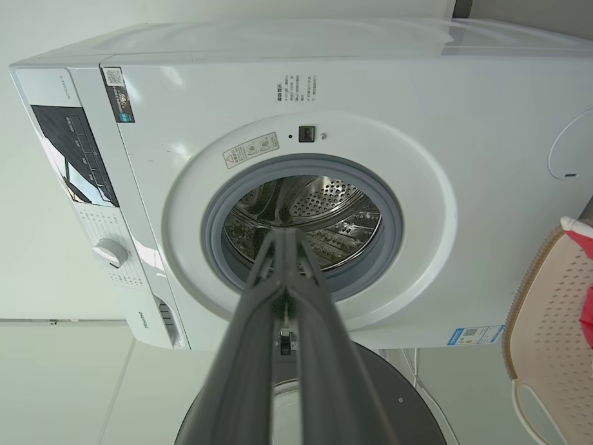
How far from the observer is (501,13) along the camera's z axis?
0.745 meters

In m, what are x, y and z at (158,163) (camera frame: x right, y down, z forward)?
(-0.192, -0.082, 0.435)

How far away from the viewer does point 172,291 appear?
0.605 meters

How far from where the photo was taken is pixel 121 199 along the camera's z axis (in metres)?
0.474

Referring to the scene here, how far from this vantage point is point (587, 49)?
41.8 cm

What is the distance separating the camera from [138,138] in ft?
1.355

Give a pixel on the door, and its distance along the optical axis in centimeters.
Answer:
(399,405), 57.2 centimeters

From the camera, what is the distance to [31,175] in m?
1.053

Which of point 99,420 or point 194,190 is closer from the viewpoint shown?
point 194,190

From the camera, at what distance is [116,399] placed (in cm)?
122.8

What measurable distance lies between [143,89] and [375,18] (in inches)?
27.26

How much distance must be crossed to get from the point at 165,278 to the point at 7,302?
1456mm

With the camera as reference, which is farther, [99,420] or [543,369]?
[99,420]

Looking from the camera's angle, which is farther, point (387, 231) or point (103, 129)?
point (387, 231)

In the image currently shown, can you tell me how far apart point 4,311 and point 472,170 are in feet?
6.660

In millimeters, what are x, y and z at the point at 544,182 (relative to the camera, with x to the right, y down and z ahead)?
(370, -59, 488)

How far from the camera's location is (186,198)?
488mm

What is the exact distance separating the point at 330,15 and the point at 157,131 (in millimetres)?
671
